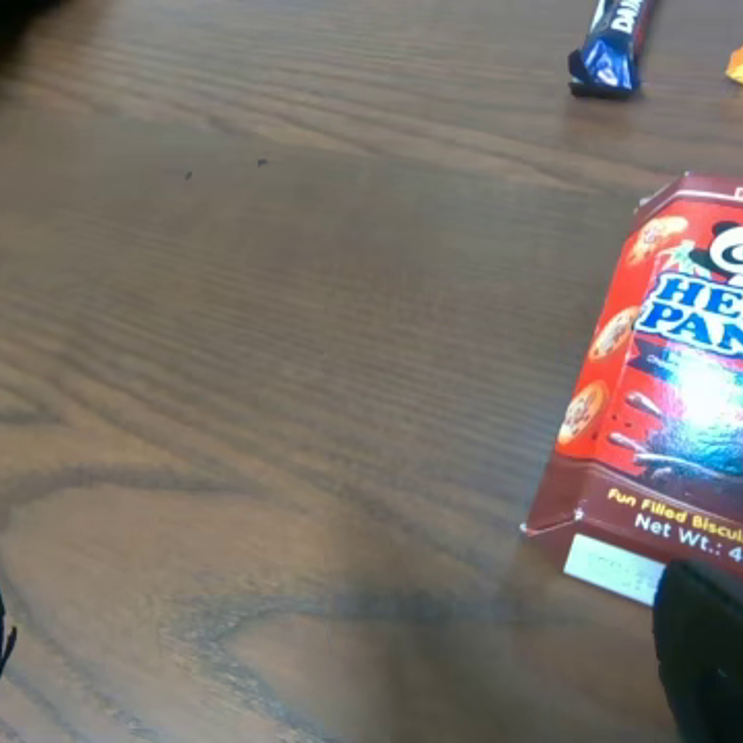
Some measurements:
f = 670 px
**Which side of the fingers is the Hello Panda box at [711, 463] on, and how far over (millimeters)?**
98 millimeters right

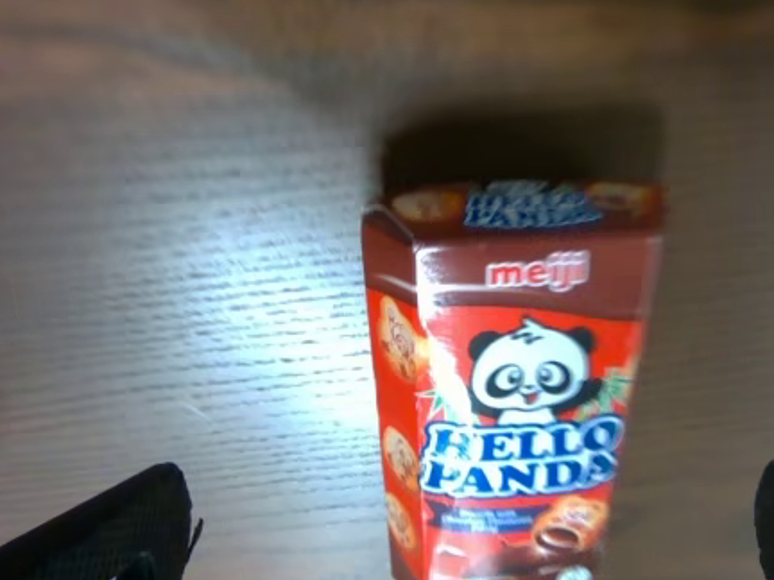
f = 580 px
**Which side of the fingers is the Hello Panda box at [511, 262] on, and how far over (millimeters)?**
11 millimeters right

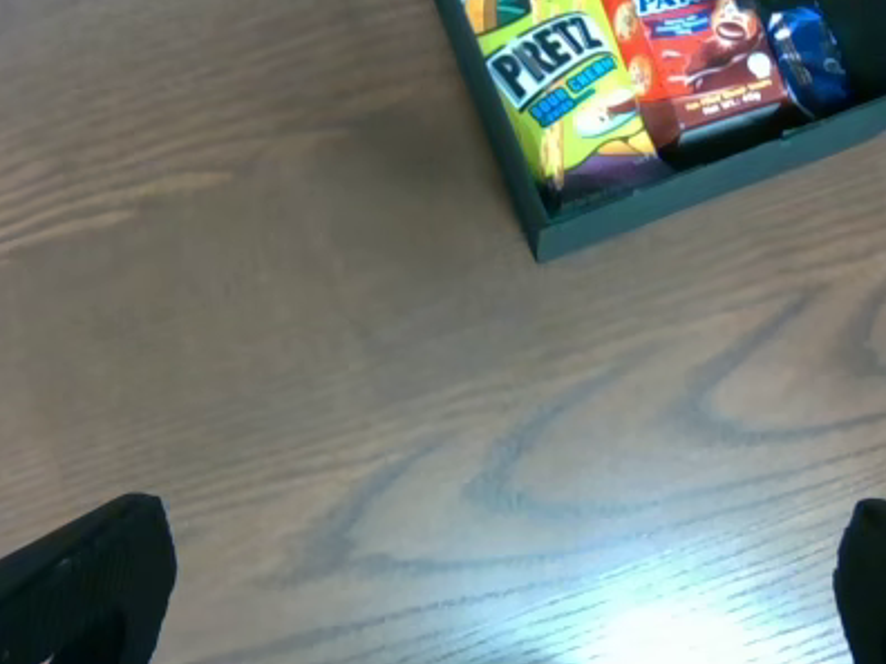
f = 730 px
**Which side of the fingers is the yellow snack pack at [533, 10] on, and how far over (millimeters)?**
19 millimeters right

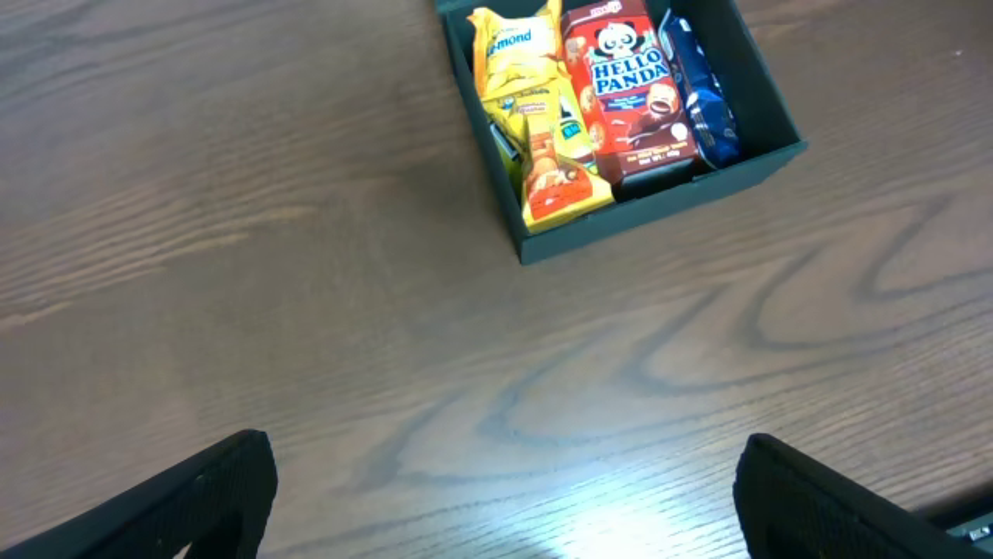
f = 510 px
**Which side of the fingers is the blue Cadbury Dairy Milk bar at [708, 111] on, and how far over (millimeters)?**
157 millimeters right

